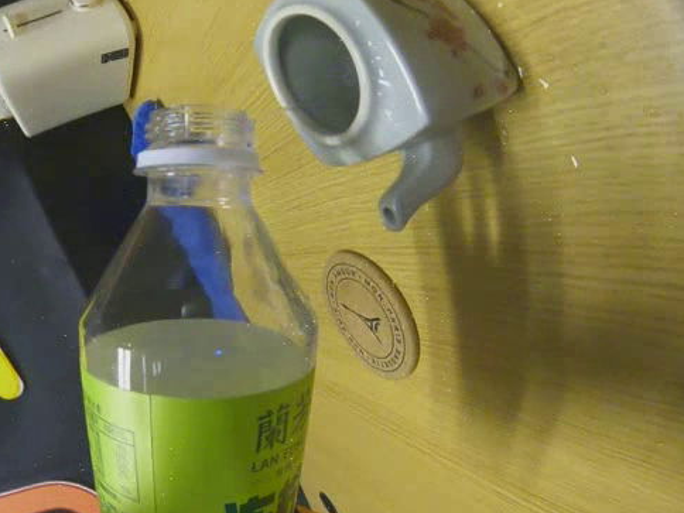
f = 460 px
Q1. Give me the range from the camera to the surface at 118,88.
A. 0.434m B. 0.160m C. 0.264m D. 0.713m
A1. A. 0.434m

Q2. Give me the range from the camera to the surface at 452,475.
A. 0.536m B. 0.159m C. 0.292m
A2. C. 0.292m

Q3. Give me the range from the camera to the surface at 26,185.
A. 0.863m B. 0.488m
A3. B. 0.488m

Q4. Give me the range from the camera to the surface at 139,421.
A. 0.169m B. 0.365m C. 0.079m
A4. C. 0.079m

